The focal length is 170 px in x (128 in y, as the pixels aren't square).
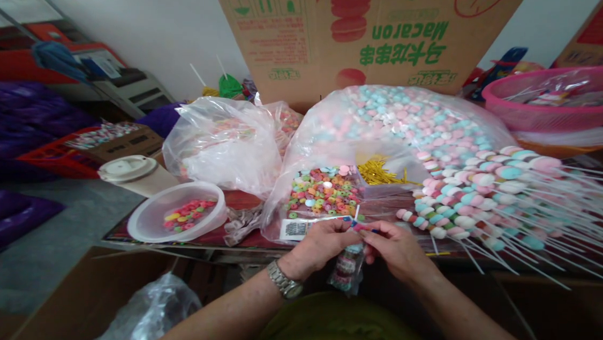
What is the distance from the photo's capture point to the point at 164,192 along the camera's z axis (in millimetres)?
405

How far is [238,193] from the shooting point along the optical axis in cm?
46.1

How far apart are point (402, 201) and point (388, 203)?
37mm

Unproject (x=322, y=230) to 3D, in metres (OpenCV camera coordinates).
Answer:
(0.033, 0.121, 0.251)

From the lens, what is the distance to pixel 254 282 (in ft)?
0.710

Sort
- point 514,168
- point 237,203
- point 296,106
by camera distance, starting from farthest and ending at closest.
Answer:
point 296,106 > point 237,203 > point 514,168

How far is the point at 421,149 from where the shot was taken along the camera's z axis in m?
0.393

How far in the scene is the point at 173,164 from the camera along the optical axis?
47.5cm

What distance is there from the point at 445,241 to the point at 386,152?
28.9cm

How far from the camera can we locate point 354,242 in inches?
9.53

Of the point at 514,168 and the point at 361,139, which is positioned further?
the point at 361,139

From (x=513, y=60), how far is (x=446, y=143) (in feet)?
2.225

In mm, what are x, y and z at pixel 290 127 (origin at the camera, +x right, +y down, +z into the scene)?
(-32, -187, 578)

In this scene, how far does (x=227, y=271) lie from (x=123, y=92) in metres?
2.374

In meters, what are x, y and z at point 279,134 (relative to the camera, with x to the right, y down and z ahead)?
(-0.056, -0.129, 0.489)

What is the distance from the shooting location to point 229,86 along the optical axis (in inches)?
70.09

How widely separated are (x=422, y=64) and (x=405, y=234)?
63.1 centimetres

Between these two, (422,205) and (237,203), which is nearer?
(422,205)

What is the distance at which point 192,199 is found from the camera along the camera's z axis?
45.4 centimetres

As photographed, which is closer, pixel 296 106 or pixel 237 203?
pixel 237 203

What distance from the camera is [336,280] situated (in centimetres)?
24.9

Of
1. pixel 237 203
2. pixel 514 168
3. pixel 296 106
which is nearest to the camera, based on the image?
pixel 514 168

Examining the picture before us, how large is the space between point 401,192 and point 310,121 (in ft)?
1.069
